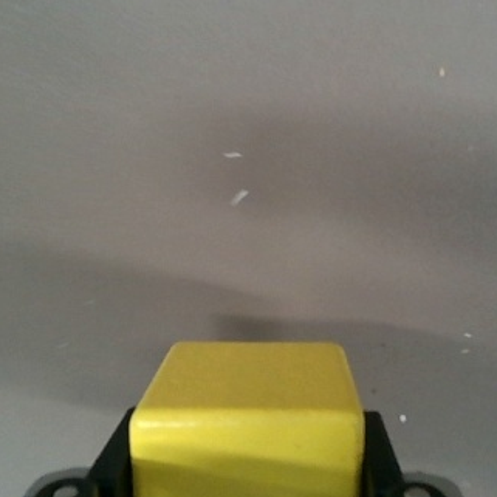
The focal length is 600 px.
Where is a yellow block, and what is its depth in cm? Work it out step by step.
Pixel: (243, 431)
Edges: (133, 468), (359, 468)
Apparent size = 359 − 133 = 226 px
Actual size ≈ 4.7 cm
Distance = focal length × actual size / apparent size = 600 × 4.7 / 226 = 12.5 cm
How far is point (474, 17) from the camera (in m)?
0.170
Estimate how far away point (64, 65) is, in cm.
17.6
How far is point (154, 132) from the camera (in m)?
0.183
